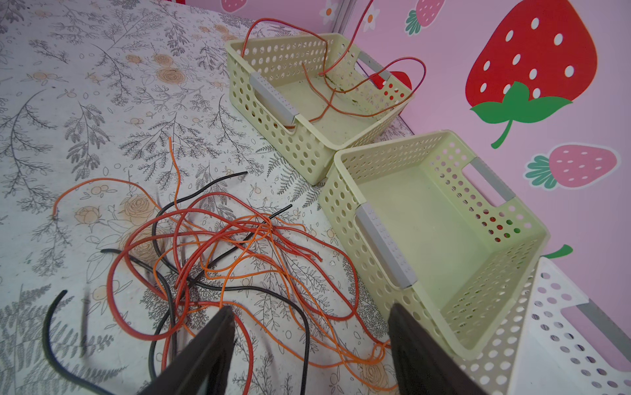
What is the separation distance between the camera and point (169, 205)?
23.6cm

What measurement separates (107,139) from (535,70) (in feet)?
2.084

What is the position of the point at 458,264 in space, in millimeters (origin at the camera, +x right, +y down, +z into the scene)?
(225, 103, 338)

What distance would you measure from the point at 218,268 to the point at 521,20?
1.928 ft

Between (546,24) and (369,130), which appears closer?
(369,130)

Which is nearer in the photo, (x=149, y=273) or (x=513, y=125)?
(x=149, y=273)

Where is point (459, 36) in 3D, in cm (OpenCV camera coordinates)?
(30.4, -30.0, 45.5)

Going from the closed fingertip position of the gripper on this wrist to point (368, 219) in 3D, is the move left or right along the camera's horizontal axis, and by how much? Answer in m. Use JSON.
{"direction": "right", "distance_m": 0.055}

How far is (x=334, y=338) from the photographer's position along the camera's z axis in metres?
0.223

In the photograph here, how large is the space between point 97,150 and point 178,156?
0.253ft

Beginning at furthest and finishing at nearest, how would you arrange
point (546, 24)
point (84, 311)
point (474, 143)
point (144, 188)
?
point (474, 143) → point (546, 24) → point (144, 188) → point (84, 311)

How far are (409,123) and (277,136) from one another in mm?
408

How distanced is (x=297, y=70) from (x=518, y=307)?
47.0 centimetres

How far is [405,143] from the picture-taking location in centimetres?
32.4

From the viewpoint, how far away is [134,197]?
0.758 feet

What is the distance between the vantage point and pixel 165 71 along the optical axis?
346 mm

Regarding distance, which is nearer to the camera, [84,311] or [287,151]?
[84,311]

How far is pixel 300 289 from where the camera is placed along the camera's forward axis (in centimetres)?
23.9

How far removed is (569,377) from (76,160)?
25.57 inches

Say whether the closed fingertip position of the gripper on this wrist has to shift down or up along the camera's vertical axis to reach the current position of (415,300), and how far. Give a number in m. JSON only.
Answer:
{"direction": "down", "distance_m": 0.043}

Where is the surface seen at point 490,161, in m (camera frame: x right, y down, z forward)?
(0.354, -0.056, 0.438)

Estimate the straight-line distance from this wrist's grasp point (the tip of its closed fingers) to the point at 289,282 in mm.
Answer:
152

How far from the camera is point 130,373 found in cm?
16.3

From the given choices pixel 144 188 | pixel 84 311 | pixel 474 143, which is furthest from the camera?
pixel 474 143

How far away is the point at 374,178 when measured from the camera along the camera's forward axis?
0.373 metres

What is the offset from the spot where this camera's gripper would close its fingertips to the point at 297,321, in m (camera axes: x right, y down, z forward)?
(-0.013, 0.070, 0.126)

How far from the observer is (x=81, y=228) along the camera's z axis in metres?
0.201
